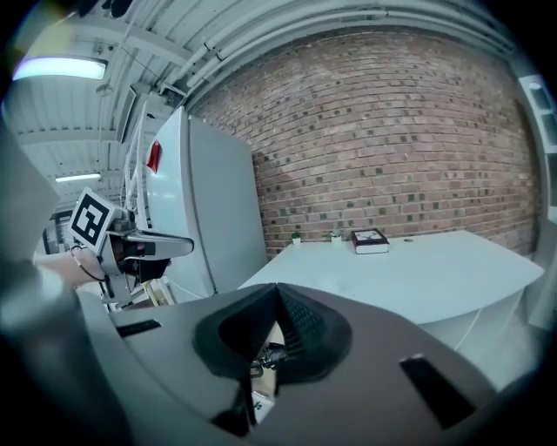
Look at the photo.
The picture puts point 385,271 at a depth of 38.9 cm.
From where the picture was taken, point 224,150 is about 64.4 cm away.
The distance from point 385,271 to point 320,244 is 43.8 cm.
